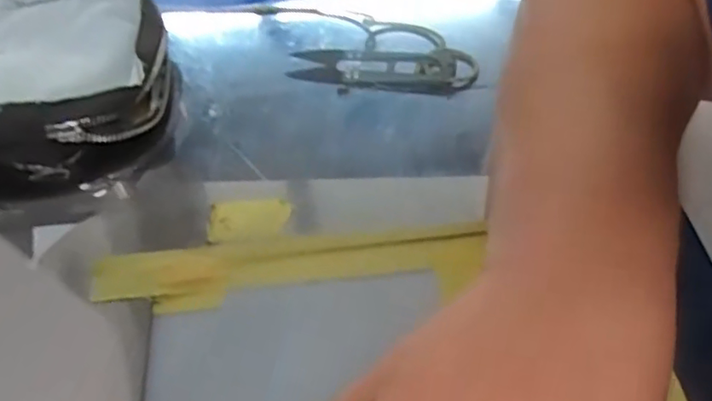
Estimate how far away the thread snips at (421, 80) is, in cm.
37.4
